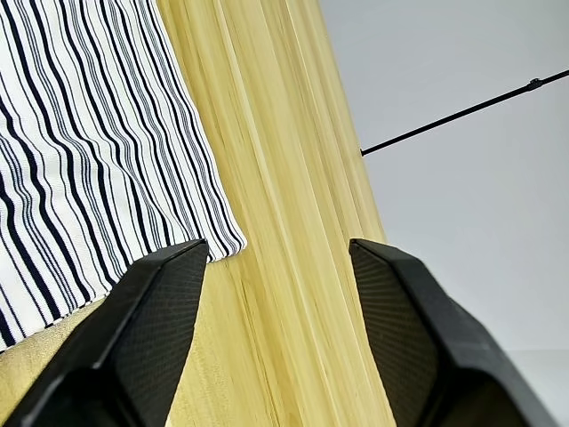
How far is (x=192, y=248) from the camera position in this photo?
0.296 feet

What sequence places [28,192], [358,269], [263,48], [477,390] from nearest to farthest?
1. [477,390]
2. [358,269]
3. [28,192]
4. [263,48]

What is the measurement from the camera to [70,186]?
0.165 metres

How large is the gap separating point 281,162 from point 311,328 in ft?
0.752

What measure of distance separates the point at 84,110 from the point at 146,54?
3.75 inches

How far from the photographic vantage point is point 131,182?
7.70 inches

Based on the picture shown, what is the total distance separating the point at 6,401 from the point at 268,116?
37.3 centimetres

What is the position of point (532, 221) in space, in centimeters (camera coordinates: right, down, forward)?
(87.0, -2.9, 93.5)

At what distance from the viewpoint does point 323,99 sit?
593 millimetres

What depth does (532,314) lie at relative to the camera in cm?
110.4

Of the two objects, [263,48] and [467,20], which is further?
[467,20]

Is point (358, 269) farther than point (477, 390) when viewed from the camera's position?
Yes

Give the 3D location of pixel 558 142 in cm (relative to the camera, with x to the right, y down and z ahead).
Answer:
(84.8, -26.5, 81.3)

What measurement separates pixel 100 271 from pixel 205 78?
0.234 meters

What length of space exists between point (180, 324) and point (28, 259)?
119 mm

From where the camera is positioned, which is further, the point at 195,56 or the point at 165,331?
the point at 195,56

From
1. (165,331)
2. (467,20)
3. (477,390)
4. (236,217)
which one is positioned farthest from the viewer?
(467,20)

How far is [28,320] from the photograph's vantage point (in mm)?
134

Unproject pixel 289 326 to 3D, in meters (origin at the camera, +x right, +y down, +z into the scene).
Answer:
(0.008, 0.110, 0.307)

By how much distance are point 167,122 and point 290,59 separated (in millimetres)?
355

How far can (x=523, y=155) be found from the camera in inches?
34.08

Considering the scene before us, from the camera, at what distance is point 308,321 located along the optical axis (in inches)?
13.45

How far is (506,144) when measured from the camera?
0.873 meters
